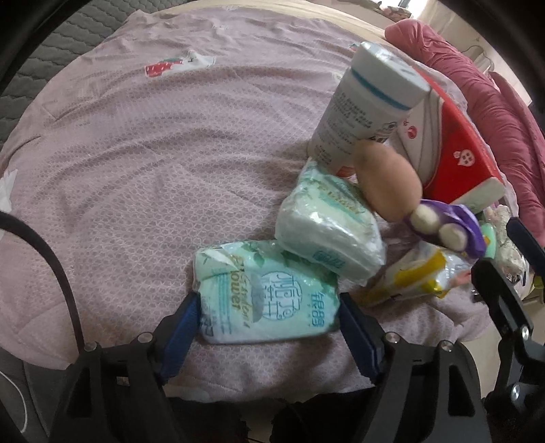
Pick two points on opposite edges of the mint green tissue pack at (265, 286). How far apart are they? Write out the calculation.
Physical span ≈ 5.2 cm
Edges: (261, 240), (270, 342)
Apparent span = √((270 − 261)² + (342 − 240)²) = 102 px
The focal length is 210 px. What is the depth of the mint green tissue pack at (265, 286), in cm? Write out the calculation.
Distance from the camera = focal length × physical span ÷ apparent span = 210 × 5.2 ÷ 102 = 10.7 cm
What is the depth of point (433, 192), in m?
0.16
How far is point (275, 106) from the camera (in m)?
0.17
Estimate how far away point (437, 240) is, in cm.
9.1
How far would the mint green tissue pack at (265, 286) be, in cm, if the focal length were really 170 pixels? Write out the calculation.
Distance from the camera = focal length × physical span ÷ apparent span = 170 × 5.2 ÷ 102 = 8.7 cm
